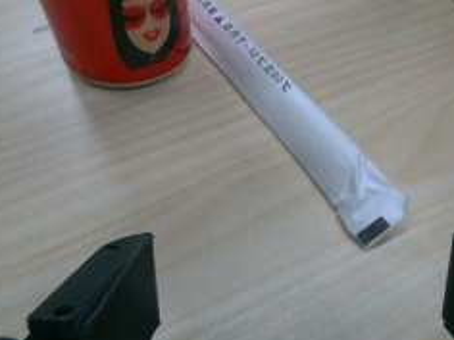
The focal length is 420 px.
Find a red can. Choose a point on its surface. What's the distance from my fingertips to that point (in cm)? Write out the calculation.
Where the fingertips would meet: at (306, 258), depth ≈ 11.4 cm
Red can: at (122, 37), depth ≈ 15.4 cm
Forward = object depth - fingertip depth = 15.4 - 11.4 = 4.0 cm
Right of the fingertips ≈ -6.5 cm
Down from the fingertips ≈ -7.9 cm
Total distance = √(forward² + right² + down²) = √(4.0² + (-6.5)² + (-7.9)²) = 11.0 cm
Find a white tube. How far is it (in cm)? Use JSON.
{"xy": [372, 204], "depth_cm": 14.6}
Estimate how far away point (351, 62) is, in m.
0.197
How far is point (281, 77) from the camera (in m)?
0.170
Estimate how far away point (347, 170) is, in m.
0.152
